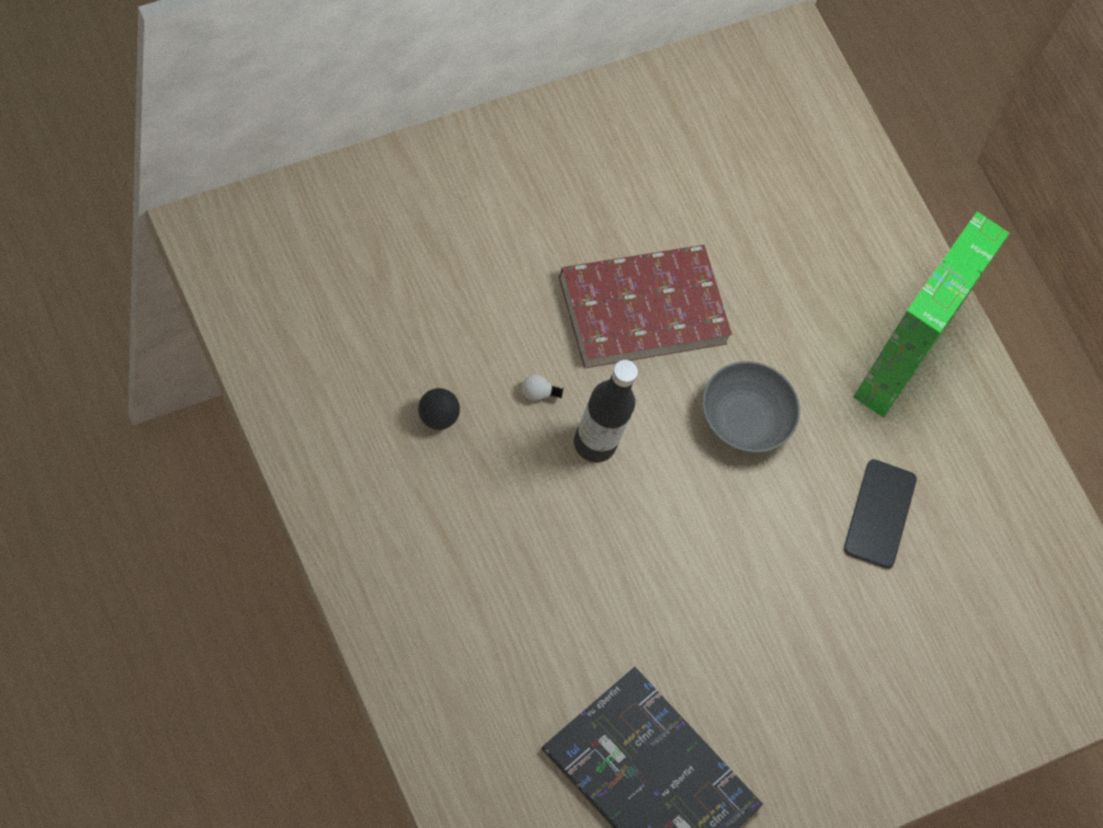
Input: Along the viewing direction, how far away is the book at (644, 305)?
(1) 3.6 meters (2) 5.4 meters
Output: 1
Input: Taking depth into account, what's the distance between the bulb at (540, 388) and the bowl at (751, 407)?
(1) 0.2 meters (2) 0.3 meters
Output: 2
Input: How far from the camera would you say the bowl at (751, 407) is?
(1) 1.3 meters (2) 2.1 meters (3) 0.7 meters (4) 3.6 meters
Output: 4
